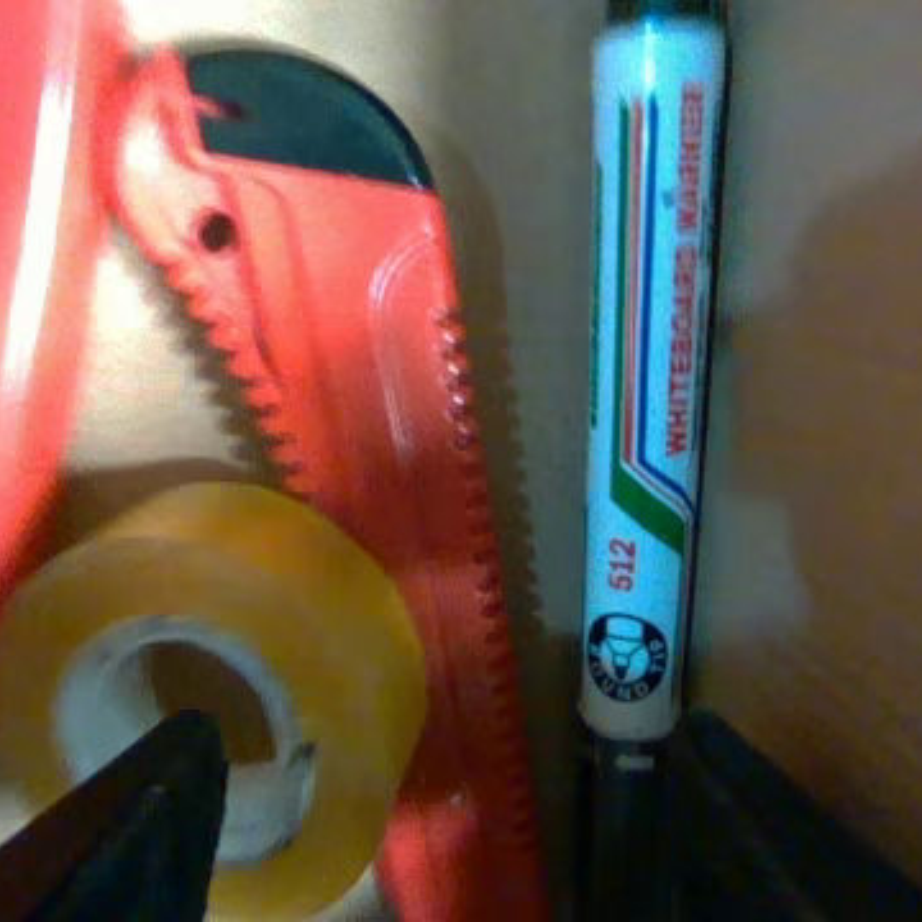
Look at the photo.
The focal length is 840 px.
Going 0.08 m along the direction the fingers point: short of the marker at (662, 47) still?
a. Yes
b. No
b.
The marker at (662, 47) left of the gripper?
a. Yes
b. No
b.
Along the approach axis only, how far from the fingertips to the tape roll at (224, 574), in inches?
0.3 in
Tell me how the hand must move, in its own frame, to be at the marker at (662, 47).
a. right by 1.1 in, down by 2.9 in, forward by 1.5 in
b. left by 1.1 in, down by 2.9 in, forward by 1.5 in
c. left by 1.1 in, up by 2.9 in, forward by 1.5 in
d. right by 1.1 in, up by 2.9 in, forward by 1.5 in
d.
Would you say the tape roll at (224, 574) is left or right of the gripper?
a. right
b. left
b.
